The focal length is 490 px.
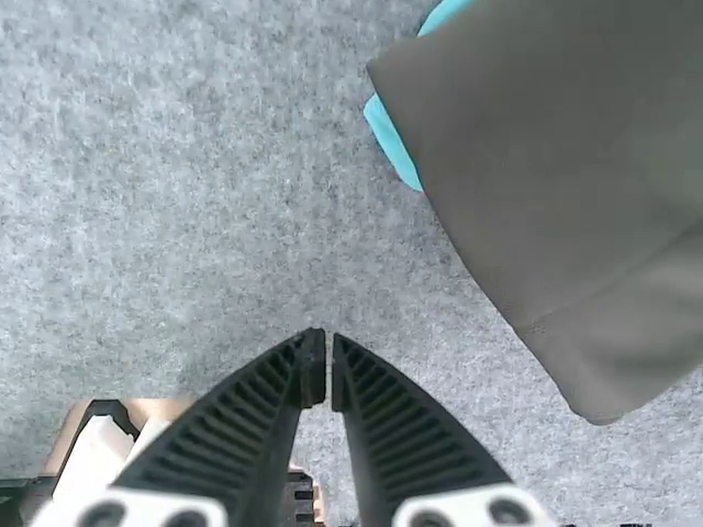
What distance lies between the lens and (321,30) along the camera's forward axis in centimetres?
19.2

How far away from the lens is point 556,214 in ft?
0.544

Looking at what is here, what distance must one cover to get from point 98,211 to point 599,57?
20.4cm

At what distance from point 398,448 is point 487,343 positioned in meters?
0.165

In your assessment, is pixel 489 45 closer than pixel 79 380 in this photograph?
Yes

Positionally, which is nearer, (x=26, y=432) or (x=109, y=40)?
(x=109, y=40)

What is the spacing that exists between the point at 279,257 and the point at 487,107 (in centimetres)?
11.4

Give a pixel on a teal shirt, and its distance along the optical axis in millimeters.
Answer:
(398, 144), 179 millimeters

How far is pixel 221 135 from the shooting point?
20.6 centimetres

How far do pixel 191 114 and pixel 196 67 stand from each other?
1.8cm

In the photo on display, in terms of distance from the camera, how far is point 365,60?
197mm

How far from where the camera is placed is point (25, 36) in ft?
0.625

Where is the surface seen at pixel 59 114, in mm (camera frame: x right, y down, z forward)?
(-123, -61, 202)

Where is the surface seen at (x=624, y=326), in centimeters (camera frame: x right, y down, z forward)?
(8.9, 2.1, 16.8)

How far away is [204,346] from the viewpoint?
243 millimetres

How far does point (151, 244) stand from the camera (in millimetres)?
223

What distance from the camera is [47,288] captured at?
0.230 metres

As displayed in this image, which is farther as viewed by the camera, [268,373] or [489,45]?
[489,45]
